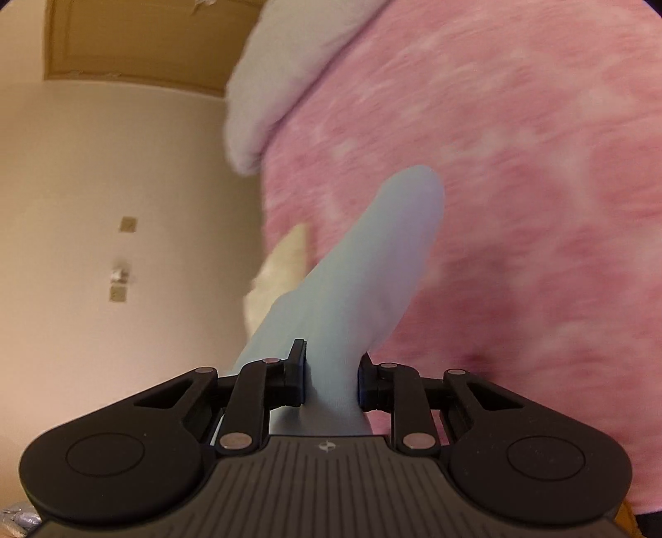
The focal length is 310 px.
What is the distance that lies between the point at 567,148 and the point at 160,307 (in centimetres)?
162.2

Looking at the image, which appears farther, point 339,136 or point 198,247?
point 198,247

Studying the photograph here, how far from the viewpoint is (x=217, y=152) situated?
72.61 inches

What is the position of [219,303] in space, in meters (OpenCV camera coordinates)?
(-0.586, 0.120, 1.580)

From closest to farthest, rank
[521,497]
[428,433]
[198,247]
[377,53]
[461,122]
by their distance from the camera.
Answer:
[521,497], [428,433], [461,122], [377,53], [198,247]

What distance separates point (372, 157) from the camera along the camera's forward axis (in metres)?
0.514

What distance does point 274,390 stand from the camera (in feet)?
0.310

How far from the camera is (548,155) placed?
0.824ft

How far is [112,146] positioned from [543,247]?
2102mm

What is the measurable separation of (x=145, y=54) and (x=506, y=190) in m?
2.443

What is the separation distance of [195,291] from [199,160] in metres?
0.869

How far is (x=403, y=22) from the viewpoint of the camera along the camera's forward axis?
0.433m

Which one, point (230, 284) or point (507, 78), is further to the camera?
point (230, 284)

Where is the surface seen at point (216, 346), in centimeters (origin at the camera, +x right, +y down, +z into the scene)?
(-58.5, 34.0, 149.8)

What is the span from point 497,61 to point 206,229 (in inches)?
65.16

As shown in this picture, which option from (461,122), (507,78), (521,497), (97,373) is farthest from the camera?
(97,373)

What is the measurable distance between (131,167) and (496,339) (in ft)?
6.377

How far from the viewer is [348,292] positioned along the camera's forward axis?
0.446 feet

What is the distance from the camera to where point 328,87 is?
2.154 ft

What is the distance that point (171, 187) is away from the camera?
160.1 cm

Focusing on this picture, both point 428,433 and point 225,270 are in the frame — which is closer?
point 428,433

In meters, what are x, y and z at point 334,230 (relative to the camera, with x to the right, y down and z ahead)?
(0.011, -0.097, 0.593)

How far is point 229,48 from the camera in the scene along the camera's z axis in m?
1.621
